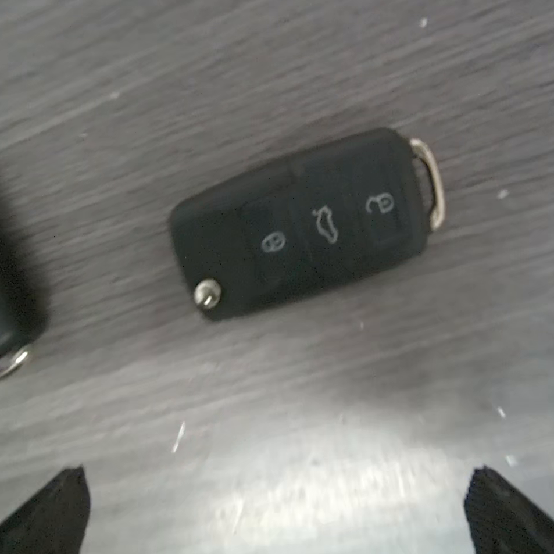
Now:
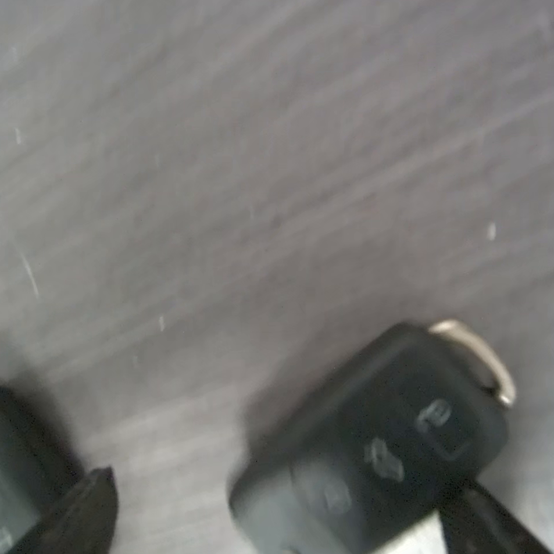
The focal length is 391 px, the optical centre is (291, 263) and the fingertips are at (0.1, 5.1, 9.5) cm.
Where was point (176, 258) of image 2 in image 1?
[135, 30]
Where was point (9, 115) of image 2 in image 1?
out of view
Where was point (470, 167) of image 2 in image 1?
out of view
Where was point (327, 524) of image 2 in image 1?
[254, 262]
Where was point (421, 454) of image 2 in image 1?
[355, 232]
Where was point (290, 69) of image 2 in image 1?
out of view
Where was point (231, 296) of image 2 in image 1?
[187, 72]
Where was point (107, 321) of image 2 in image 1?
[56, 89]
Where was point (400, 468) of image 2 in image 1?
[335, 234]
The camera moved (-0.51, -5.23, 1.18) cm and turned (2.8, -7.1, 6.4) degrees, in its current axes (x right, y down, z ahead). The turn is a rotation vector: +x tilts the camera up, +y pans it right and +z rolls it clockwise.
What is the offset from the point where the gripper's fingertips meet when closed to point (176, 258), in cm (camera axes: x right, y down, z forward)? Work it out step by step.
Same point in image 1: (135, 30)
Lens distortion: small, but non-square pixels can throw off triangulation
Estimated depth: about 11.1 cm
Right of the camera = (x - centre x) * depth / focal length = (176 - 291) * 11.1 / 391 = -3.3 cm
Down from the camera = (y - centre y) * depth / focal length = (258 - 263) * 11.1 / 391 = -0.1 cm
From the fingertips = (right, down, depth) - fingertips = (-3.3, -0.1, 11.1) - (0.1, 5.1, 9.5) = (-3.4, -5.2, 1.6) cm
Is that point where the fingertips would close? no
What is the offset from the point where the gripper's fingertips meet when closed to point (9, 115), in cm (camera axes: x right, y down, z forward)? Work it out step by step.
Same point in image 1: out of view, so can't triangulate
Estimated depth: about 12.0 cm
Right of the camera: about -8.6 cm
Down from the camera: about -4.3 cm
From the fingertips = (right, down, depth) - fingertips = (-8.6, -4.3, 12.0) - (0.1, 5.1, 9.5) = (-8.7, -9.4, 2.5) cm
Is that point where the fingertips would close? no
